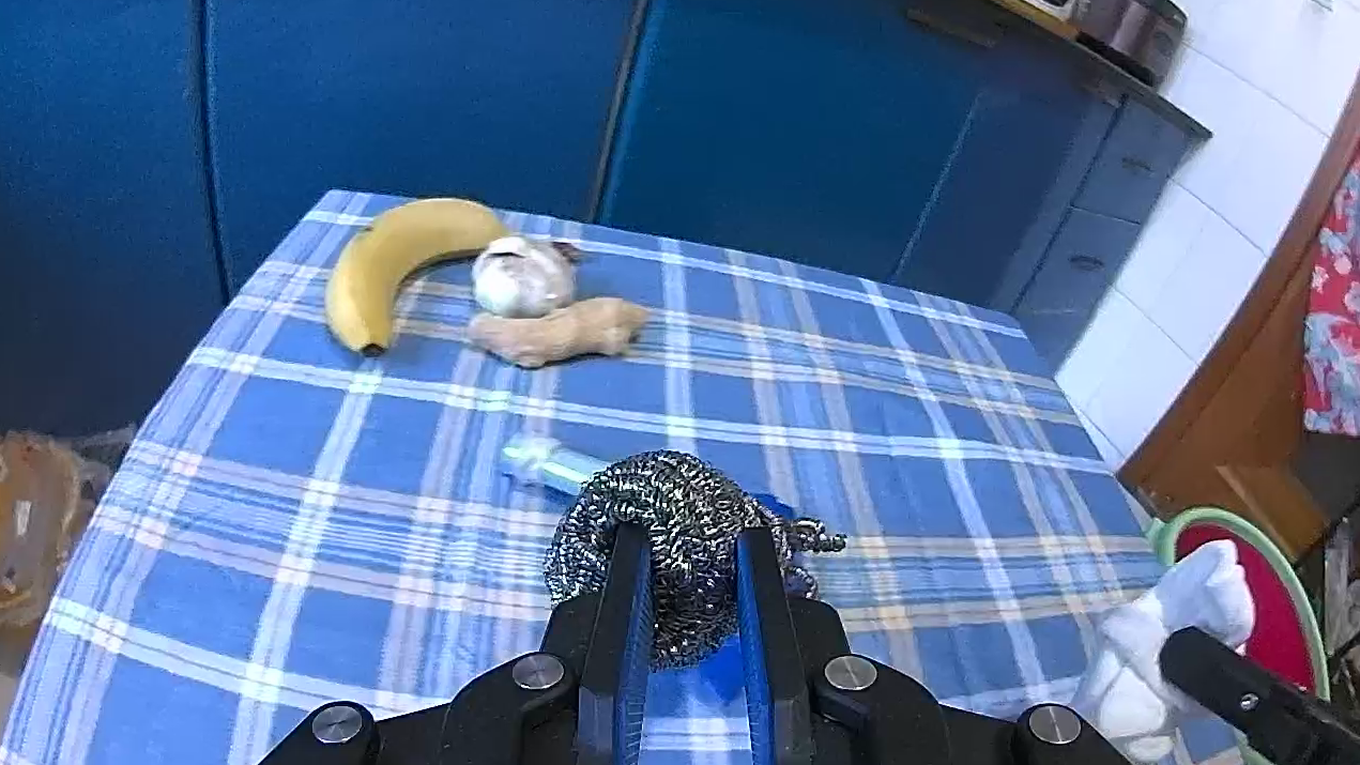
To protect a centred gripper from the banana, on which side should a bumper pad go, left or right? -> left
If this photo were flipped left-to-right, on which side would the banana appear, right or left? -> right
